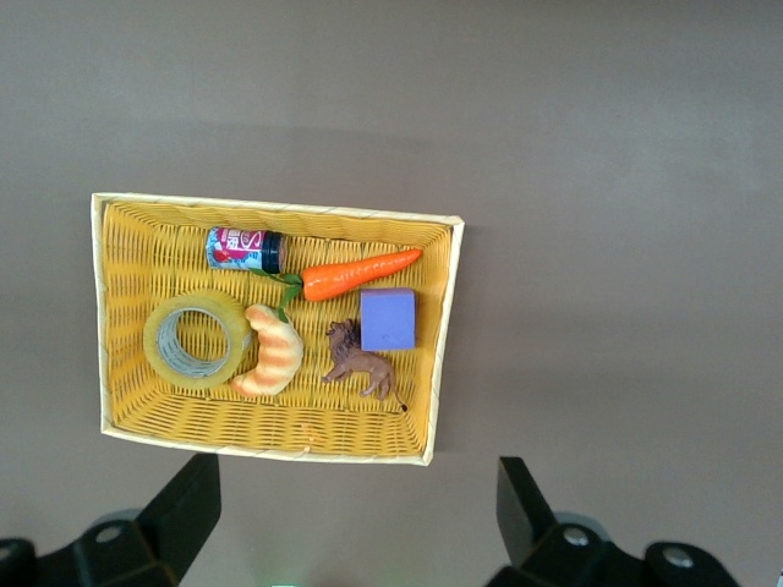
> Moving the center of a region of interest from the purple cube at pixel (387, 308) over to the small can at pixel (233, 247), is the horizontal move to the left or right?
left
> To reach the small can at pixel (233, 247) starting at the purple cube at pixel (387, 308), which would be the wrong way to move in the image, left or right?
right
